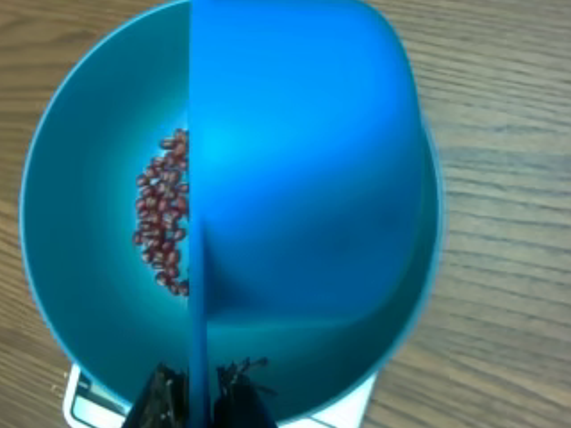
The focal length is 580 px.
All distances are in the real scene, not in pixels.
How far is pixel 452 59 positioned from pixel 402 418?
0.601ft

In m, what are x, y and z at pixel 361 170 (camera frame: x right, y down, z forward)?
(0.012, -0.007, 0.097)

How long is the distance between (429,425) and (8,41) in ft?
1.10

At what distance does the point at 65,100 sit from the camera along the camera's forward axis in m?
0.23

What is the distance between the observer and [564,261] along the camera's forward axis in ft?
0.96

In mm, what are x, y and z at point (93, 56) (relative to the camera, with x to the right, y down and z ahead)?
(-80, -65, 230)

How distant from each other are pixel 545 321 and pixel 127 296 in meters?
0.20

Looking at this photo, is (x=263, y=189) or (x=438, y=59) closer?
(x=263, y=189)

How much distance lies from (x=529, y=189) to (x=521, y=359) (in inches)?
3.20

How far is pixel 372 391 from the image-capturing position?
303mm

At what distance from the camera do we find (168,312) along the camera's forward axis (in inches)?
10.88

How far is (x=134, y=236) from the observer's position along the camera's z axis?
285 millimetres

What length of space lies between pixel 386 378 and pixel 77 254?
165 millimetres

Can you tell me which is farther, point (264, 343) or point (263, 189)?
point (264, 343)

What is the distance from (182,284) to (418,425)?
13.5 cm

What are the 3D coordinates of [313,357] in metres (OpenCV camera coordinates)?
(0.011, 0.060, 0.247)

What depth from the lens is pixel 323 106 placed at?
9.4 cm

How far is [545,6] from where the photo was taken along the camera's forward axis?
0.985ft

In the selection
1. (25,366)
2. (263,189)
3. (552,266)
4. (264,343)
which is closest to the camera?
(263,189)

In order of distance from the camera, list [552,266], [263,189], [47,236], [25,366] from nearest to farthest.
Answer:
[263,189] < [47,236] < [552,266] < [25,366]

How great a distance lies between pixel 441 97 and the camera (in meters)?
0.31

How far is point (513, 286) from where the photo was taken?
0.29 metres

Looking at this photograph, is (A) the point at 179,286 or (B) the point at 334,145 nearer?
(B) the point at 334,145
